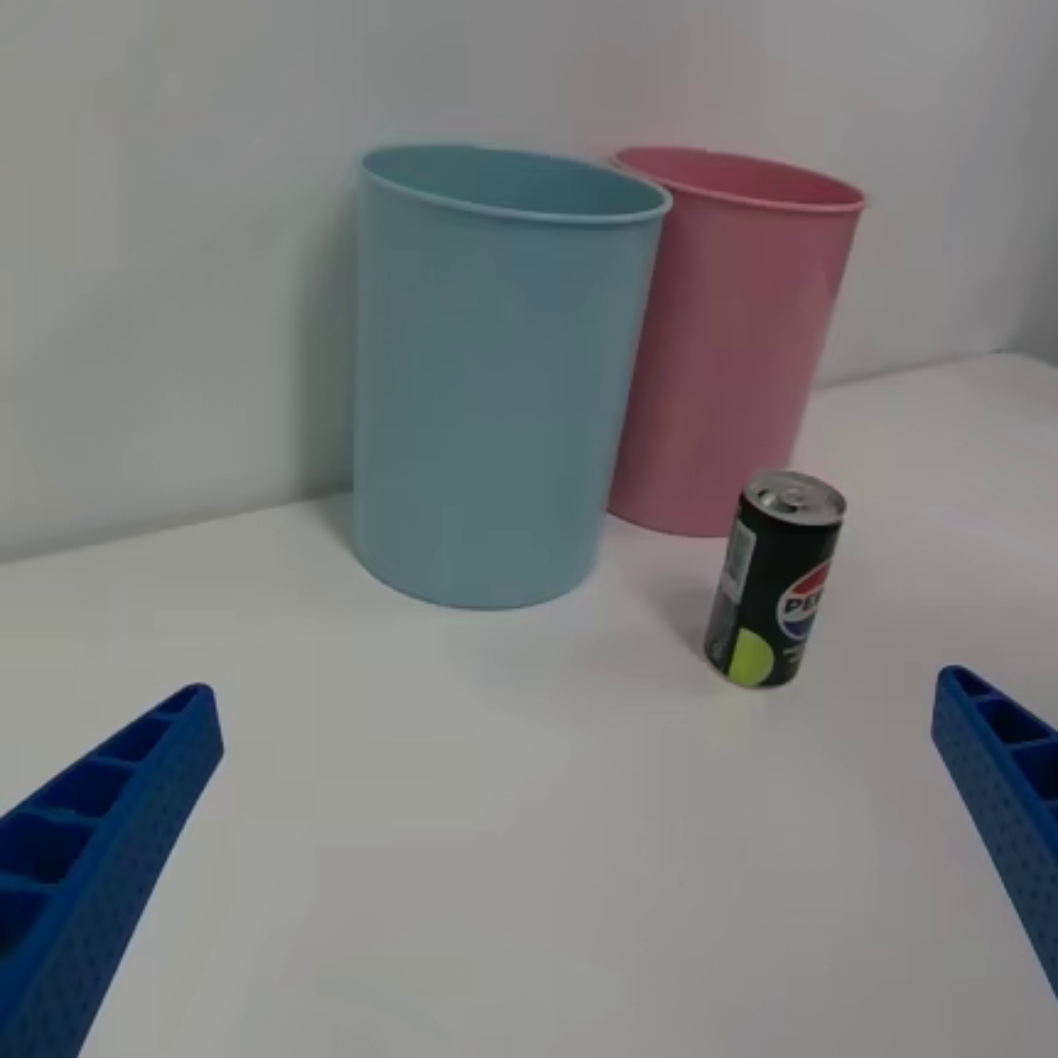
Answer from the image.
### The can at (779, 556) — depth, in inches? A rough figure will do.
18 in.

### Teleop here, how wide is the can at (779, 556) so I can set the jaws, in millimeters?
It's about 46 mm across.

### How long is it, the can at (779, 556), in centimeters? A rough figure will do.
around 11 cm

